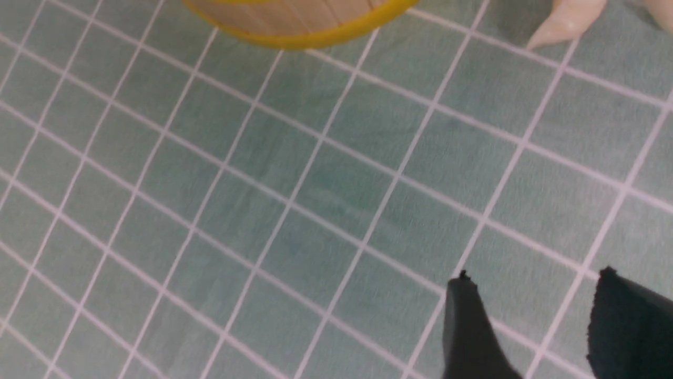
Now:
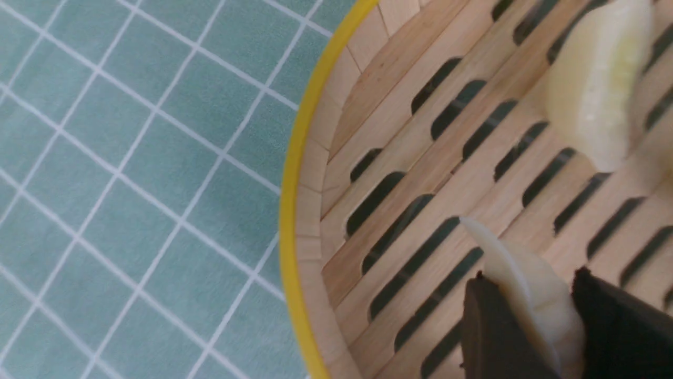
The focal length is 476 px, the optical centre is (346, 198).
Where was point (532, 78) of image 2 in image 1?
out of view
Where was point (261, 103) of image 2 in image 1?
out of view
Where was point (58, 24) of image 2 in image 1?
out of view
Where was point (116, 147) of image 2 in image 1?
out of view
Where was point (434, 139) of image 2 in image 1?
out of view
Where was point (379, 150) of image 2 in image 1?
out of view
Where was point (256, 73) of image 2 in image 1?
out of view
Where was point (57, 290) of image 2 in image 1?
out of view
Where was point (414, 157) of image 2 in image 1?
out of view
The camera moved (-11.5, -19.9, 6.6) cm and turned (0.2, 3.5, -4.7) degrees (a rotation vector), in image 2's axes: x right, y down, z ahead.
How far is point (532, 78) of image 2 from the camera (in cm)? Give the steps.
Same point in image 1: out of view, so can't triangulate
Depth by eye ≈ 20.7 cm
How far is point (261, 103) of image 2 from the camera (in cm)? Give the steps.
Same point in image 1: out of view, so can't triangulate
Depth by eye ≈ 26.5 cm
